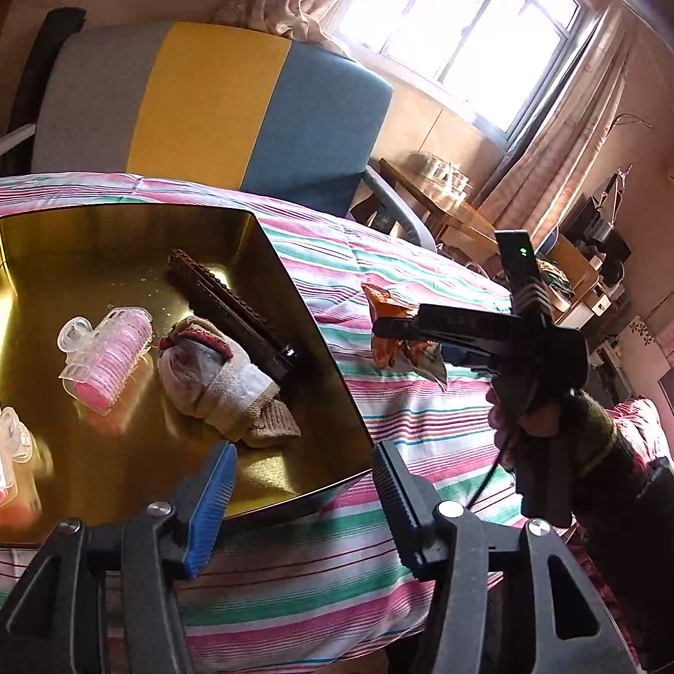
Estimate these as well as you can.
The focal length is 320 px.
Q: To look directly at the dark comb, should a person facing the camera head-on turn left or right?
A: right
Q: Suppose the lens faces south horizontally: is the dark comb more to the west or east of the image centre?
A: east
